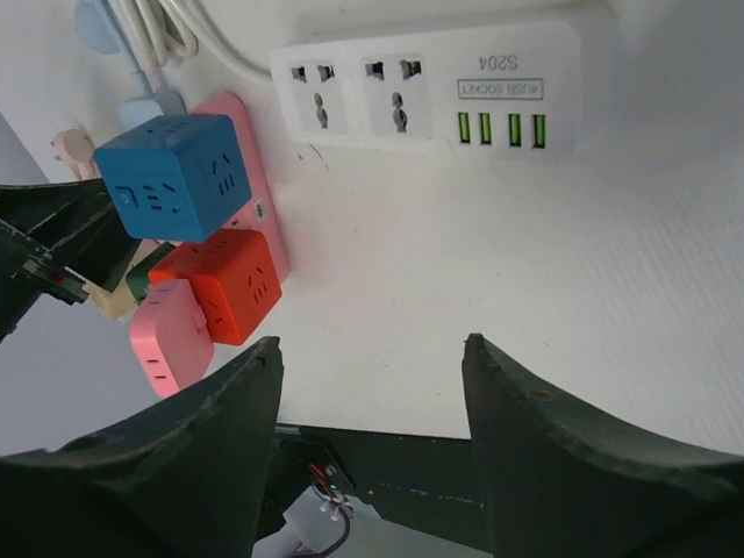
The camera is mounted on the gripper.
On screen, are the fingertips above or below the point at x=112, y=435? In the 2D image, the fingertips are above the point at x=112, y=435.
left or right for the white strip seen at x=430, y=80 Confirmed: right.
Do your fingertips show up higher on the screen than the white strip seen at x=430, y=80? No.
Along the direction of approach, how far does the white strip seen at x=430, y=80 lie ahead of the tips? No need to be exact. Roughly 11 centimeters ahead of the tips.
